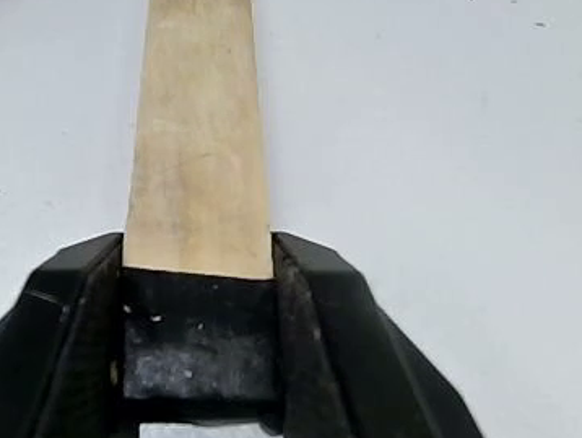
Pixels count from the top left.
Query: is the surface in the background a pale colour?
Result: yes, it's pale
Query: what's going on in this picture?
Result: a flat, tan piece with a black end sits between two black gripper fingers, over a pale, plain surface.
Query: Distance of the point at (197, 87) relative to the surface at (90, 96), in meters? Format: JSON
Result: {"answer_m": 0.03}
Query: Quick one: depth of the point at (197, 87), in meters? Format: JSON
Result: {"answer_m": 0.11}
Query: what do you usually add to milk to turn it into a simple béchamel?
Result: a roux of butter and flour
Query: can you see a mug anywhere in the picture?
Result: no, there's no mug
